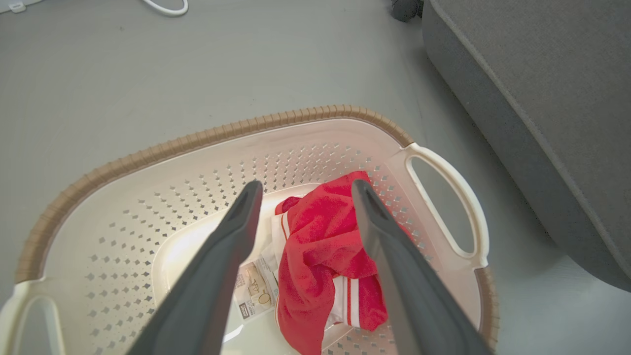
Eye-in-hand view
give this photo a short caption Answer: gripper reaching into a laundry basket
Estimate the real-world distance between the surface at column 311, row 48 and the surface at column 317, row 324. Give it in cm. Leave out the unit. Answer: 46
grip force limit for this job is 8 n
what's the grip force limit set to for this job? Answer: the grip force limit is 8 n.
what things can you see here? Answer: there's a pale basket with a tan rim, some crumpled red fabric, a printed label or paper in the basket, grey upholstered furniture, a bit of white cable and two gripper fingers.
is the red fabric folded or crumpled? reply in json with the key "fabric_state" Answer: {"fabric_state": "crumpled"}
